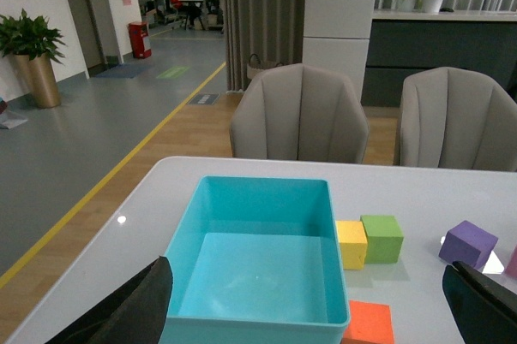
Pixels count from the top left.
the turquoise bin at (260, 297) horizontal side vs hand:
Left.
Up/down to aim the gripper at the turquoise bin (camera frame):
Down.
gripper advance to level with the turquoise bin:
30 centimeters.
